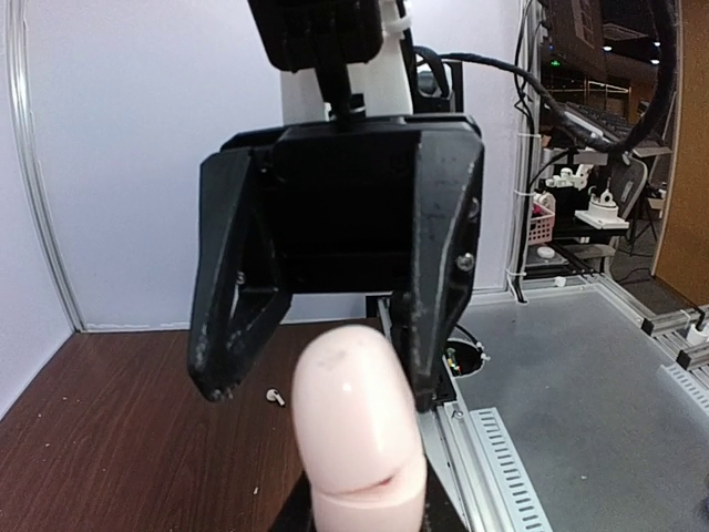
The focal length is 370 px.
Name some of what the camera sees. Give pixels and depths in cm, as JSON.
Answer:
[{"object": "earbud", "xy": [277, 397], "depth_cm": 50.8}, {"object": "case", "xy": [355, 426], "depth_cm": 6.5}]

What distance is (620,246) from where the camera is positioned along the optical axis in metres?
2.952

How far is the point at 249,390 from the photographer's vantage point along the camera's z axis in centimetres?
52.6

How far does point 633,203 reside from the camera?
120.5cm

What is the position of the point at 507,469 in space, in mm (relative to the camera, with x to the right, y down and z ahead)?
(168, 224, 374)

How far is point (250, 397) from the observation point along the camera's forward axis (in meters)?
0.515

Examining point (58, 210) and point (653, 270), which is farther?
point (653, 270)

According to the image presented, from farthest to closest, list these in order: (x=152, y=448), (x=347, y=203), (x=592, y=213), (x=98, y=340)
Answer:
(x=592, y=213) → (x=98, y=340) → (x=152, y=448) → (x=347, y=203)

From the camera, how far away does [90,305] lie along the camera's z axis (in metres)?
0.712

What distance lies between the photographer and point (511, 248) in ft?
2.371

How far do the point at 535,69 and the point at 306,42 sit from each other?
630 mm

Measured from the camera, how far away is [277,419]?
0.475 meters

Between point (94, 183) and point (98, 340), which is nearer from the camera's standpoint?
point (94, 183)

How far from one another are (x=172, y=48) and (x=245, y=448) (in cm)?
66.4

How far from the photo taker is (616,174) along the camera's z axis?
1.282 metres

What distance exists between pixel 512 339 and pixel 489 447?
245 millimetres

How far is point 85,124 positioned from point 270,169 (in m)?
0.722

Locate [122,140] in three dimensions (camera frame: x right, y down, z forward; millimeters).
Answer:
(-463, -263, 578)
